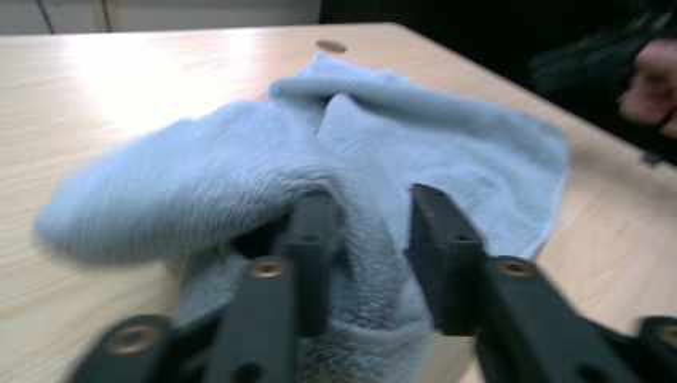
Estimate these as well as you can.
1. Is the towel seen at column 446, row 136 farther from the camera than the spot at pixel column 26, row 363? Write 1 for yes and 0 for no.
1
2. How far back from the lens is the spot at pixel column 497, row 43? [centimetres]
96.1 centimeters.
3. what depth is the spot at pixel column 63, row 174 at
[centimetres]
24.1 centimeters.
4. Checking: how far is the spot at pixel column 554, row 63 from my camera right now? [centimetres]
38.0 centimeters.
5. If you stretched a string from the towel seen at column 446, row 136 straight to the spot at pixel column 497, row 43, how long would it be? [centimetres]
76.5 centimeters.
6. Does the camera see the spot at pixel column 503, row 294 from a shorter distance than the spot at pixel column 366, row 310? Write 1 for yes and 0 for no.
1
7. Any idea how far the spot at pixel column 63, row 174 is from the spot at pixel column 366, row 310? [centimetres]
24.1 centimeters.
